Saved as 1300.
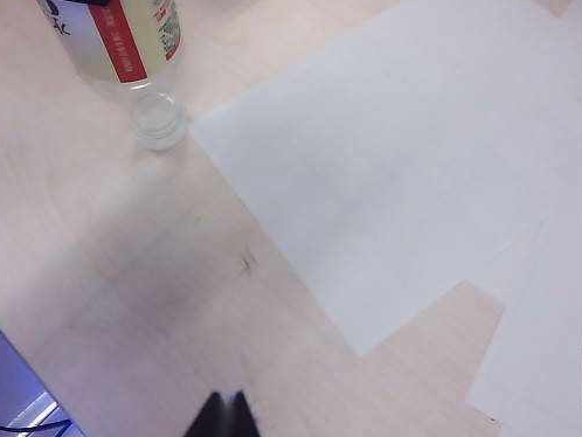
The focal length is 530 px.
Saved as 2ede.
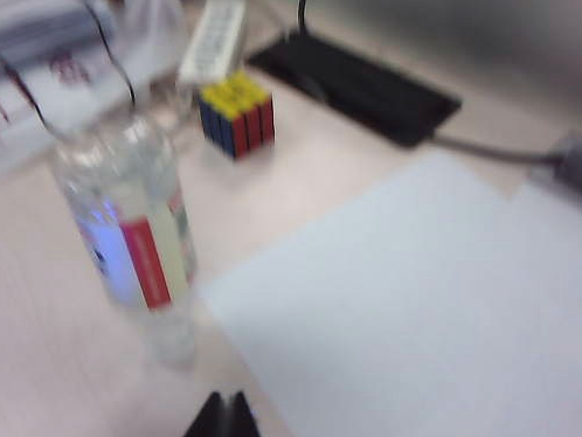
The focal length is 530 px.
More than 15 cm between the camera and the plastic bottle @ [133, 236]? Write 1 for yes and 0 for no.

1

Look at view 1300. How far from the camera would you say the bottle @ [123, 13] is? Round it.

about 24 cm

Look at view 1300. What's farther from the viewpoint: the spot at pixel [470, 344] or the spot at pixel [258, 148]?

the spot at pixel [258, 148]

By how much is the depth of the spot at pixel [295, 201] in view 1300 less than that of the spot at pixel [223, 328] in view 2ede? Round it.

7 cm

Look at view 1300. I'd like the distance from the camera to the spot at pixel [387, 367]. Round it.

about 32 cm

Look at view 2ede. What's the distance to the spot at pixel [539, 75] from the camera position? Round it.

about 59 cm

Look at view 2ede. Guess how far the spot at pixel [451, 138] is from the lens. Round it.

about 59 cm

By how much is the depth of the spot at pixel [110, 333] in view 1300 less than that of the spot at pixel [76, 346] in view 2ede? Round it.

10 cm

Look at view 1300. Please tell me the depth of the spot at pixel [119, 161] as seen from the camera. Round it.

about 39 cm

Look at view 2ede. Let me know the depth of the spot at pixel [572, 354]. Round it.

about 42 cm

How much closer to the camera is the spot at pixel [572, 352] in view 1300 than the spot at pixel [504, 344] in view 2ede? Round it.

11 cm

